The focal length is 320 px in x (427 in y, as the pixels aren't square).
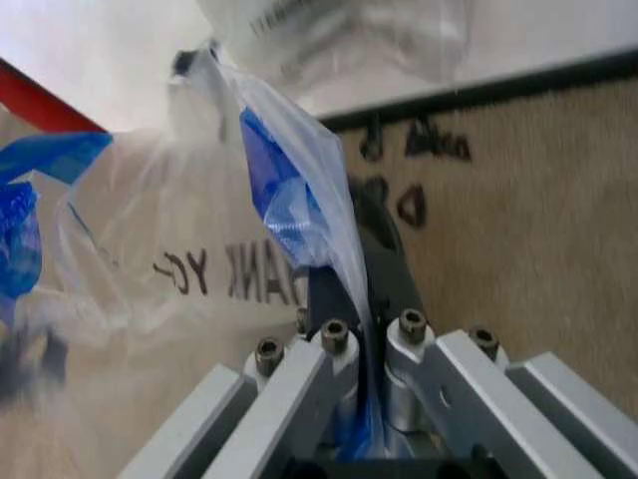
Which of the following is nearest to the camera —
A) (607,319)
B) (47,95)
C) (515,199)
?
(607,319)

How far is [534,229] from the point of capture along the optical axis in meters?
0.528

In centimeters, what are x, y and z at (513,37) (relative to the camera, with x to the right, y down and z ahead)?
(29.9, -23.4, 48.4)

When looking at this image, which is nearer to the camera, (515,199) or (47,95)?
(515,199)

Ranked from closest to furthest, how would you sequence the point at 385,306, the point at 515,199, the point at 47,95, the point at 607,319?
the point at 385,306 → the point at 607,319 → the point at 515,199 → the point at 47,95

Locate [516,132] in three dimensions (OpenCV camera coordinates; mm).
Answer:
(358, -149, 573)

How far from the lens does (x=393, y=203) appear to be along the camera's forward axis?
0.646m

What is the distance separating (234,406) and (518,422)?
5.9 cm

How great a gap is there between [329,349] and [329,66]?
0.471 m

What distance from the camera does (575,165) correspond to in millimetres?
521

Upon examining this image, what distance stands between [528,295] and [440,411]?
20.84 inches

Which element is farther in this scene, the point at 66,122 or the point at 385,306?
the point at 66,122

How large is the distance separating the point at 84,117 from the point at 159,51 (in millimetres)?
429

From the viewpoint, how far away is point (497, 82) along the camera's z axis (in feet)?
1.823

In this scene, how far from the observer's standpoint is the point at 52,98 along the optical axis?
82.5 cm

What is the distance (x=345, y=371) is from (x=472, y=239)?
55.0 cm

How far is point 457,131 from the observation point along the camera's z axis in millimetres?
622

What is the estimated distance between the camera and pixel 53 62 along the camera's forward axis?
697 mm

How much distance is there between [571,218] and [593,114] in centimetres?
14.0

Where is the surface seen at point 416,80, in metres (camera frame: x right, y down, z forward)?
(0.181, -0.222, 0.586)

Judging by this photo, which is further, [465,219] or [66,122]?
[66,122]

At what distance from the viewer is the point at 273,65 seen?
1.621 ft

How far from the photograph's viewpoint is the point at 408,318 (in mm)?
94
